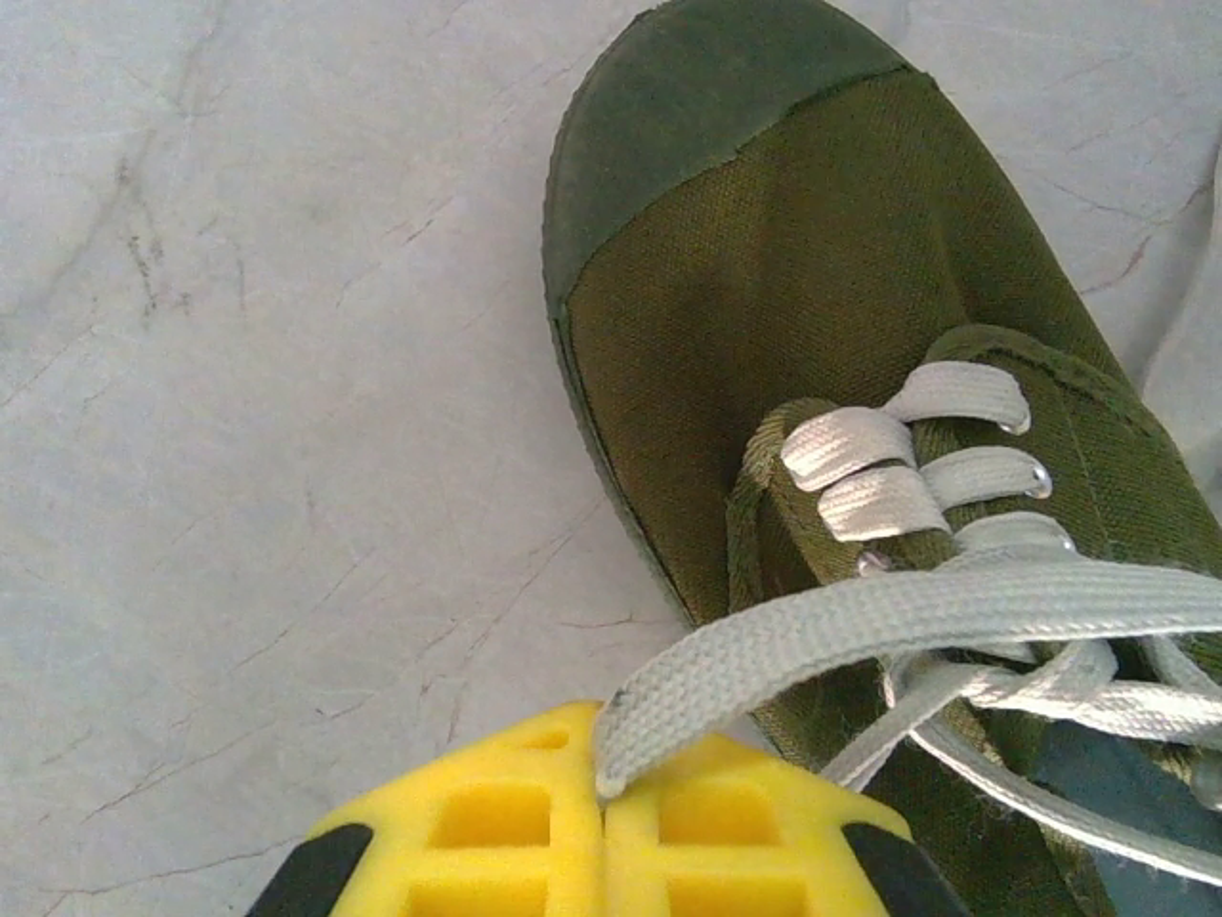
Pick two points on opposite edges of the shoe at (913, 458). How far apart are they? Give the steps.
Real span ≈ 10.2 cm
Opposite edges: (596, 458), (1180, 458)
Span in pixels = 1180 − 596 = 584 px
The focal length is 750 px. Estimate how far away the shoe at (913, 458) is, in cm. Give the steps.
Distance = focal length × real span / span in pixels = 750 × 10.2 / 584 = 13.1 cm
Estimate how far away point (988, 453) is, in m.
0.114
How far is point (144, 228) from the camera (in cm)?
18.9
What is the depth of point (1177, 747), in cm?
10.5
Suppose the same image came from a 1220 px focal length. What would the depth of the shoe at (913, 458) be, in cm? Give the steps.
Distance = focal length × real span / span in pixels = 1220 × 10.2 / 584 = 21.3 cm
